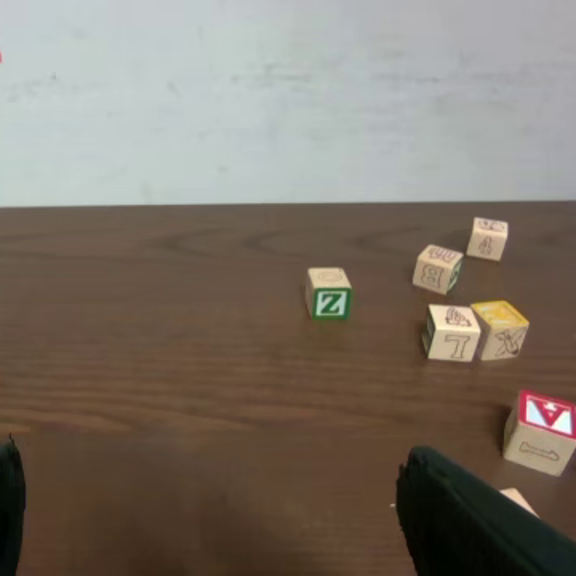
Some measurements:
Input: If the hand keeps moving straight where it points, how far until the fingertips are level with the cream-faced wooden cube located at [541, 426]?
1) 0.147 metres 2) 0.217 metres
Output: 1) 0.147 metres
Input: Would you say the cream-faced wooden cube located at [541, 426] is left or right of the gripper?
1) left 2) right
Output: 2) right
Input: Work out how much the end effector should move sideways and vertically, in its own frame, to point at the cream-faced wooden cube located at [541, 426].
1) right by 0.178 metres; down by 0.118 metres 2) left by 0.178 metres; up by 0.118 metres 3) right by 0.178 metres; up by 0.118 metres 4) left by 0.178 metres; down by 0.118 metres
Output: 1) right by 0.178 metres; down by 0.118 metres
